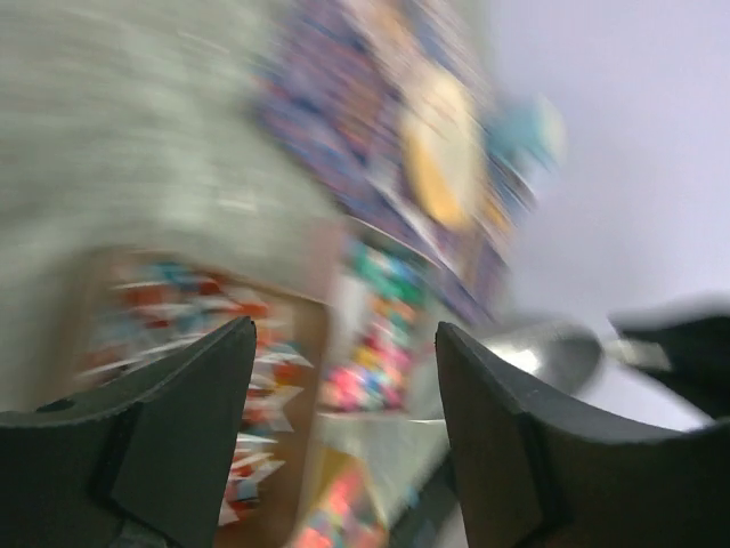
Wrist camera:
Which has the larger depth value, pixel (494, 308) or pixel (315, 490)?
pixel (494, 308)
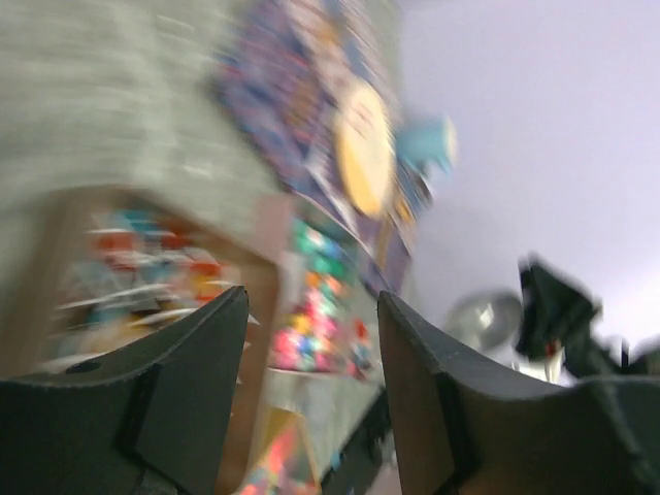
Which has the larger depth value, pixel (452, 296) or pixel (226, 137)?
pixel (452, 296)
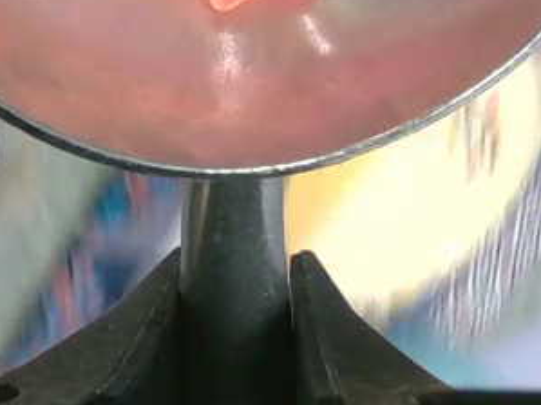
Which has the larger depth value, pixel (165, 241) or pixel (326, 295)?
pixel (165, 241)
